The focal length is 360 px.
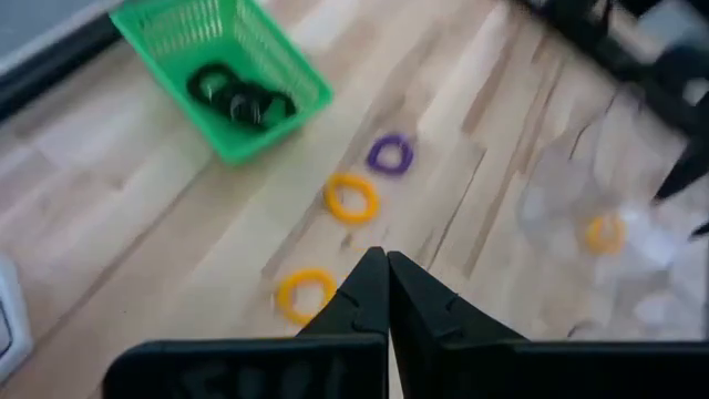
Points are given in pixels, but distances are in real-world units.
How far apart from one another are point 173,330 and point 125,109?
19.4 cm

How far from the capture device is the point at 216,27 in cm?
35.1

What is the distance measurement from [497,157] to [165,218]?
364mm

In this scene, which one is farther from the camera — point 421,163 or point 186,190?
point 421,163

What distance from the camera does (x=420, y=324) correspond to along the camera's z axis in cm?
6.9

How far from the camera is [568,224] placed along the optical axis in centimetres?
43.7

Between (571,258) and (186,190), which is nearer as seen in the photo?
(186,190)

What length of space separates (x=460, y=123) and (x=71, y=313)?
41.2 cm

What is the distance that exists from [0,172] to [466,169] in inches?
16.54

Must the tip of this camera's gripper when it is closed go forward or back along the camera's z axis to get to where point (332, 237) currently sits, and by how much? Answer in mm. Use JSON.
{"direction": "forward", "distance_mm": 225}

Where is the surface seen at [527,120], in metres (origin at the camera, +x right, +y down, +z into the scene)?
(0.226, -0.110, 0.473)

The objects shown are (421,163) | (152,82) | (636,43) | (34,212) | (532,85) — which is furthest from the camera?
(636,43)

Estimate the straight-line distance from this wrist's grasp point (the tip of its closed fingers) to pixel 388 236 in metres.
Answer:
0.24

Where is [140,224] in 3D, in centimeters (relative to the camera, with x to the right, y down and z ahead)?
(-17.5, 1.7, 28.6)

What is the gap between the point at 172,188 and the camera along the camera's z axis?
302 millimetres

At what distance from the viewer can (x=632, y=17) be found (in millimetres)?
643

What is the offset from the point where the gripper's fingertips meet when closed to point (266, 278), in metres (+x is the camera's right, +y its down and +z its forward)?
(-0.087, 0.045, 0.194)

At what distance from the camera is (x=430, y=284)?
0.08 meters

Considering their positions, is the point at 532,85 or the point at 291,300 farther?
the point at 532,85

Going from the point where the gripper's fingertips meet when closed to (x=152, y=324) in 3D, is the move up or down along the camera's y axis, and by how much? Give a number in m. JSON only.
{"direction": "down", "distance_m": 0.072}

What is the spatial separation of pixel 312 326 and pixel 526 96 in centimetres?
51.6

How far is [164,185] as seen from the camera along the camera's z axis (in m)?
0.30

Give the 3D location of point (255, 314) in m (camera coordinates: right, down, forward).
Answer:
(-0.083, 0.091, 0.292)

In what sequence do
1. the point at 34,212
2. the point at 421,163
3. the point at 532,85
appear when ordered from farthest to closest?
the point at 532,85, the point at 421,163, the point at 34,212

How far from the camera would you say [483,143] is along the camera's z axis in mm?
434

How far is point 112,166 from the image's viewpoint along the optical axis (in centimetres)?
29.3

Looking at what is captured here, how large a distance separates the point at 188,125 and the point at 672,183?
41.0 cm
